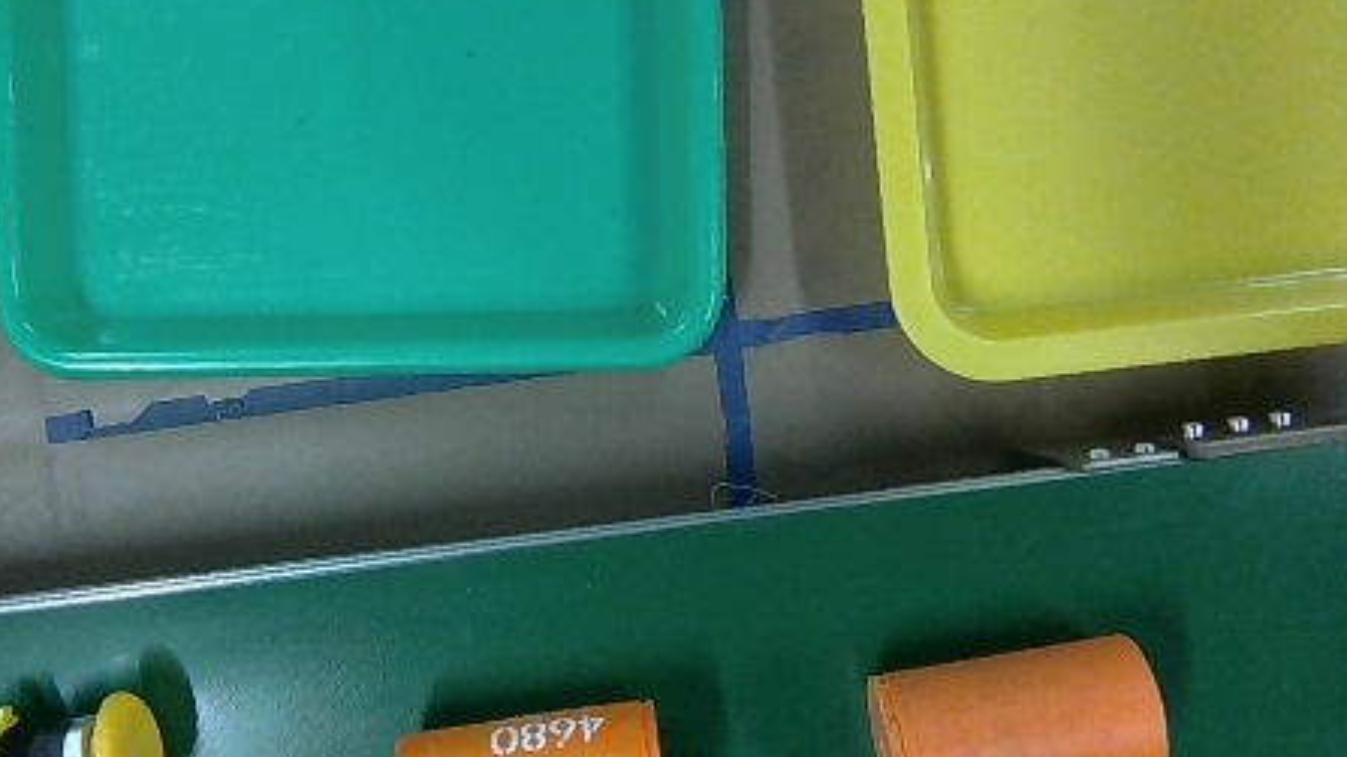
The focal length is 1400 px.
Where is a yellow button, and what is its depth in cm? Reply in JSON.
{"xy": [125, 743], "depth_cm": 44.1}
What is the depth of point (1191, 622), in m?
0.45
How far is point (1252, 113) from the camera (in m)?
0.50
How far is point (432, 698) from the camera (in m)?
0.45
